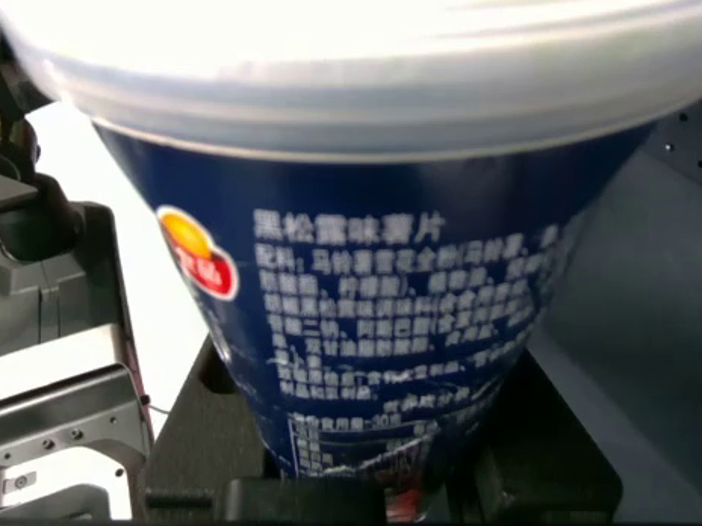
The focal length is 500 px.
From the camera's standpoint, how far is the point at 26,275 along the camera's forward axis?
508 millimetres

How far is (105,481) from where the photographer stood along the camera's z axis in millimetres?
386

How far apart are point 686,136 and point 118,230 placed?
56.8cm

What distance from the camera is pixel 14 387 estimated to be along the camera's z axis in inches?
16.77

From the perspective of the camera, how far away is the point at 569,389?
11.31 inches

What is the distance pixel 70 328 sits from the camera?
472mm

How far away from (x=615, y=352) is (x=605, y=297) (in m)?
0.04

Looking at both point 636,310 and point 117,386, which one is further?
point 117,386

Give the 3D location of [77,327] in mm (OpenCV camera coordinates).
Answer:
(-274, 65, 473)

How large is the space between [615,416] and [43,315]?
50.2 cm

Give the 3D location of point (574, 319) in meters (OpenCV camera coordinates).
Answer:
(0.135, 0.035, 0.314)

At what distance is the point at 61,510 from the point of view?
366mm

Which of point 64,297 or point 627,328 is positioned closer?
point 627,328

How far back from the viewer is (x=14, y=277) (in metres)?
0.51

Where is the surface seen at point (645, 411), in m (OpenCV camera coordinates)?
(0.155, 0.079, 0.276)

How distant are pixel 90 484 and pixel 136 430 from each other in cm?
5.9

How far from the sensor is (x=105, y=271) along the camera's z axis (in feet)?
1.72

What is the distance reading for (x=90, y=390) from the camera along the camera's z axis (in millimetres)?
439

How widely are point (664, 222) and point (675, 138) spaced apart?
6.9 cm

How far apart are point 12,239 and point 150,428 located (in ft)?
0.84

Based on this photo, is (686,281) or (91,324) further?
(91,324)
